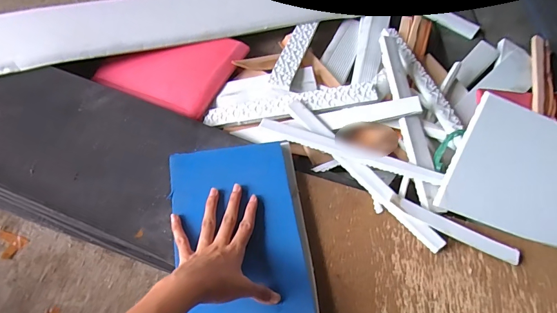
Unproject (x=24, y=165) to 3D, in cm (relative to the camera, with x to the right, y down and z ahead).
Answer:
(-34.8, 1.2, 50.5)

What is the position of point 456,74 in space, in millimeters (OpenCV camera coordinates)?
(291, -135, 604)

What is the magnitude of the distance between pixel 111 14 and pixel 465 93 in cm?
60.0

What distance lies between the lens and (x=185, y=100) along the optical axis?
58.7 cm

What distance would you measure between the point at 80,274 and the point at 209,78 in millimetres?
345

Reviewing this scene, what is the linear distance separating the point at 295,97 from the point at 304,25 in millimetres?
203

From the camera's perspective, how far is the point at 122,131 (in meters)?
0.545

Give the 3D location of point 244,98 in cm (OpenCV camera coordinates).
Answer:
(-5.5, -9.4, 59.6)

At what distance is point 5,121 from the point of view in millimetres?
537

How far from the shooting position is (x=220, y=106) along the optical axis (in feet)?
1.964

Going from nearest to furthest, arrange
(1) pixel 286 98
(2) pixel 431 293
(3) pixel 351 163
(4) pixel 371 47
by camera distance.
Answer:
(2) pixel 431 293, (3) pixel 351 163, (1) pixel 286 98, (4) pixel 371 47

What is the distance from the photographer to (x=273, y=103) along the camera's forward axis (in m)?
0.577

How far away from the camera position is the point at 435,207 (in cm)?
48.8

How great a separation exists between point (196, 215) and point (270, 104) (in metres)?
0.216

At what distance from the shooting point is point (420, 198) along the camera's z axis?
503 mm

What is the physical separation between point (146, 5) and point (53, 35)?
15.8cm

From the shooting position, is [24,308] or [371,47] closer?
[24,308]

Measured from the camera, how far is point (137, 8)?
0.630 meters

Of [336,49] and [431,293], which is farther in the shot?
[336,49]

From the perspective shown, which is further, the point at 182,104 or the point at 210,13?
the point at 210,13

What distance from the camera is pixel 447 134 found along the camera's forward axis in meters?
0.529

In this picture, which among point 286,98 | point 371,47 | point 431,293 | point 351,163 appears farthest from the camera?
point 371,47

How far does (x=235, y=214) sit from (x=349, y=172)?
17.3cm
